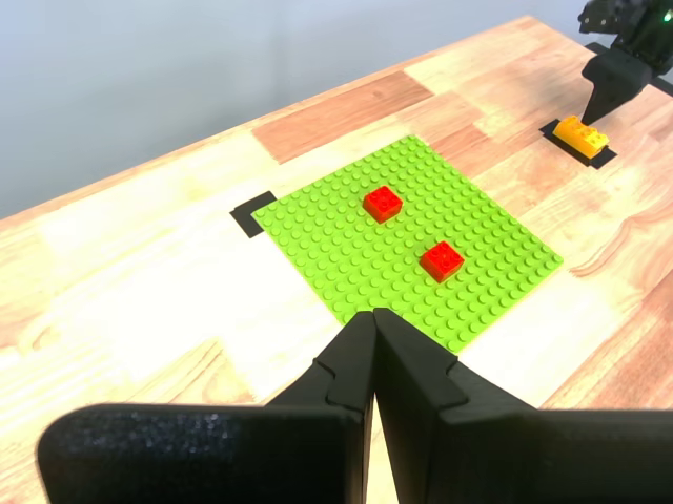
Operator: From the camera's point of view, how much farther is point [506, 210] than point [243, 473] in cm? Number only.
Robot: 47.0
Operator: how far is it point [243, 473] to point [586, 148]
Give it in cm. Number only.
Robot: 66.8
Operator: I want to know how far point [105, 306] is from the camera. Give it in cm. Number only.
Robot: 39.2
Operator: Is the gap between the camera and point [77, 225] smaller than 80 cm? Reply YES or NO.
Robot: YES
Operator: Which is nearer in depth, point [586, 148] or point [150, 131]?
Robot: point [586, 148]
Operator: depth from camera for point [338, 112]
Give it in cm. Number only.
Robot: 58.9
